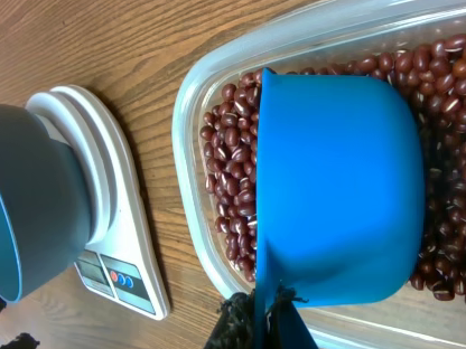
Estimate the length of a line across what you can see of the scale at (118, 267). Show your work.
True size ~ 21.9 cm
Opposite edges: (64, 86), (134, 310)
Apparent size = sqrt((134 - 64)**2 + (310 - 86)**2) = 235 px
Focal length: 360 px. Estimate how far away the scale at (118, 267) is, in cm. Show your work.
Depth = focal length * true size / apparent size = 360 * 21.9 / 235 = 33.5 cm
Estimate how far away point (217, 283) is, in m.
0.17
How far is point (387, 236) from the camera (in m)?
0.10
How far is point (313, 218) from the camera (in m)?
0.10
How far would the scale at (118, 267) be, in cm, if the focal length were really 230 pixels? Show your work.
Depth = focal length * true size / apparent size = 230 * 21.9 / 235 = 21.4 cm
